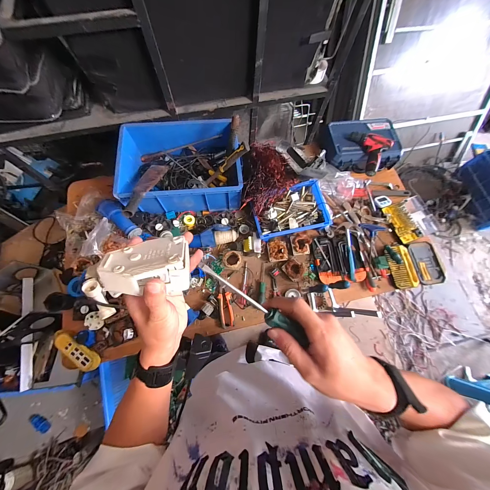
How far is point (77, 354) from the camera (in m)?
0.728
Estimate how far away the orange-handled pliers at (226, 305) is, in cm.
83.2
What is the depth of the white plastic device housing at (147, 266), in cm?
23.9
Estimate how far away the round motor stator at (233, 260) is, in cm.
87.2
